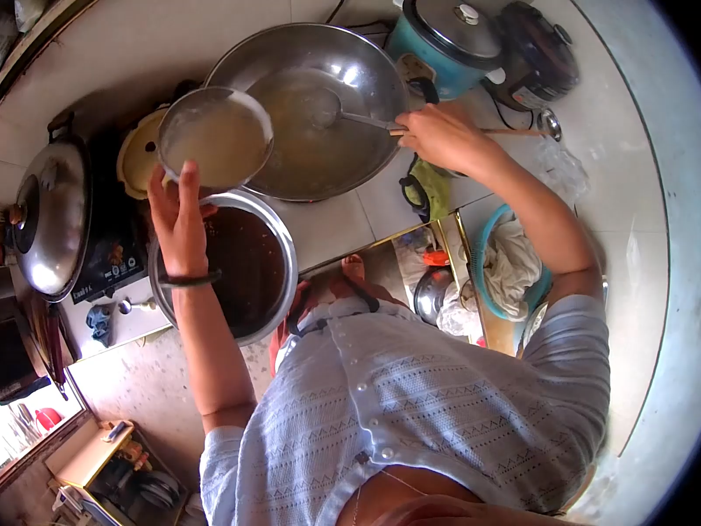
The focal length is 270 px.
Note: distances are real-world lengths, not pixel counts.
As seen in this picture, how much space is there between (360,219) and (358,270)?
0.846 meters

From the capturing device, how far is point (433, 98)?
36.3cm

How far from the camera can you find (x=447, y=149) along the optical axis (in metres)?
0.266

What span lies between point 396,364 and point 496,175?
0.716 feet

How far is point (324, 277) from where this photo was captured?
1396 millimetres

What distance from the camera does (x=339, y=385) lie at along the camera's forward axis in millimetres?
243

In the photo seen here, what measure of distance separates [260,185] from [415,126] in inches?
11.03

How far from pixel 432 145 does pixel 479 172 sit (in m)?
0.064

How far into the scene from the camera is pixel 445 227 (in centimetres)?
107.8

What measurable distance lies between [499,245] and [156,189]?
679 mm

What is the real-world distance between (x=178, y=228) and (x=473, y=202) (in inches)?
25.55

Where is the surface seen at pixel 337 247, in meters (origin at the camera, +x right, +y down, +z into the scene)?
(-0.028, -0.034, 0.588)

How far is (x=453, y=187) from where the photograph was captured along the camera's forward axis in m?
0.599

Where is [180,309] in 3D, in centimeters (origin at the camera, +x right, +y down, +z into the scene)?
(-17.4, 5.0, 23.5)

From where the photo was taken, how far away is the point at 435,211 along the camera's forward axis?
1.915 feet

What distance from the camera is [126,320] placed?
507 millimetres

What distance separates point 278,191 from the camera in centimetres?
45.1

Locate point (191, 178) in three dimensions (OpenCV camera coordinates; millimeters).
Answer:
(-144, -78, 206)
